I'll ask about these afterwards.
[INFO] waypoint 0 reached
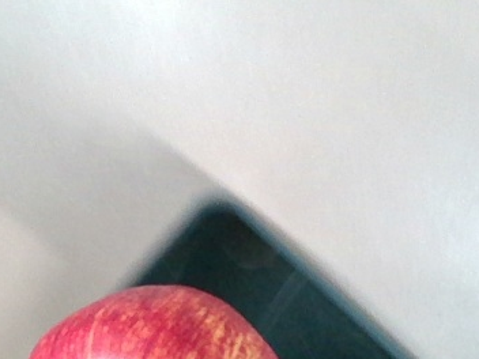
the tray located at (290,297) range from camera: 0.333 metres
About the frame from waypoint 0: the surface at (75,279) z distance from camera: 0.347 metres
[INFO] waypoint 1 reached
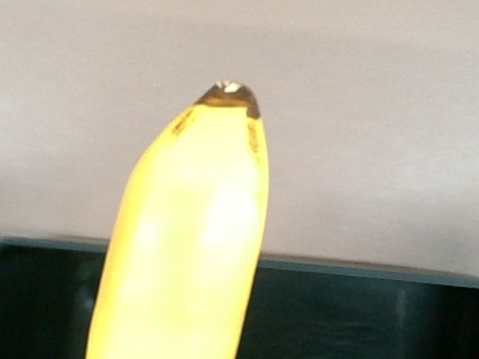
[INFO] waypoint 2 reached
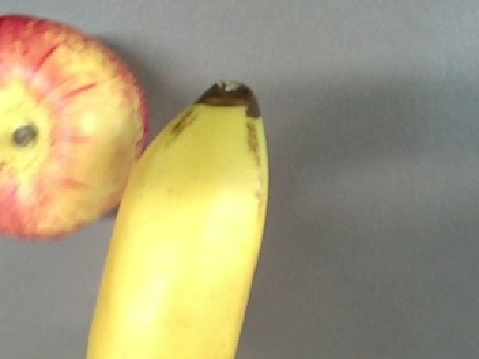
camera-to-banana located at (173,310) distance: 0.116 metres
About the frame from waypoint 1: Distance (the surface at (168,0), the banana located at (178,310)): 0.293 metres
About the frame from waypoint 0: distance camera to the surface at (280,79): 0.329 metres
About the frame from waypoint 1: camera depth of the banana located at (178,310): 0.118 metres
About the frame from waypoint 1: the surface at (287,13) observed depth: 0.374 metres
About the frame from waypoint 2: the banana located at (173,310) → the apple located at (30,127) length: 0.073 metres
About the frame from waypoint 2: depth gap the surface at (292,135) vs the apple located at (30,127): 0.071 metres
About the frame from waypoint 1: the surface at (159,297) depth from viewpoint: 0.118 metres
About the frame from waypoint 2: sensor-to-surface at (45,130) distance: 0.150 metres
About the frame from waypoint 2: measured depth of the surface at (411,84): 0.221 metres
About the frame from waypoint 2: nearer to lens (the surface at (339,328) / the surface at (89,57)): The surface at (89,57)
